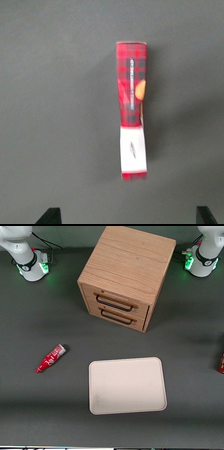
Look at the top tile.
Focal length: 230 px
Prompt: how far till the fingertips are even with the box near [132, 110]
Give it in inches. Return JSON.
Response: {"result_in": 7.5}

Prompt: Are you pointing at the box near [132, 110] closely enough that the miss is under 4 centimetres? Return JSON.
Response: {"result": false}

